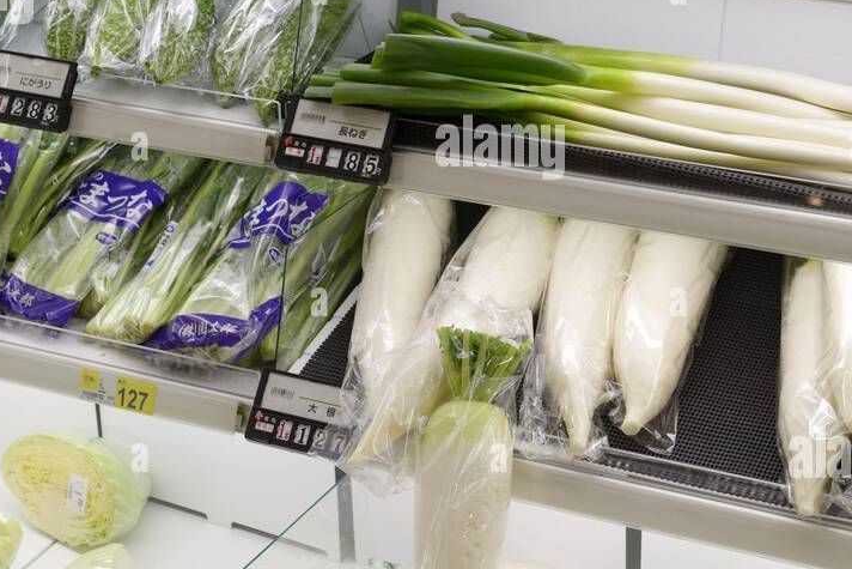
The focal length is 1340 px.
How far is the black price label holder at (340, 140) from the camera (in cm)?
215.2
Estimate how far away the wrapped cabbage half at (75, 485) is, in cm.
271.5
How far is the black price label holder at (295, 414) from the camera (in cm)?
216.6
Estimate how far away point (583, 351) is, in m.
2.14
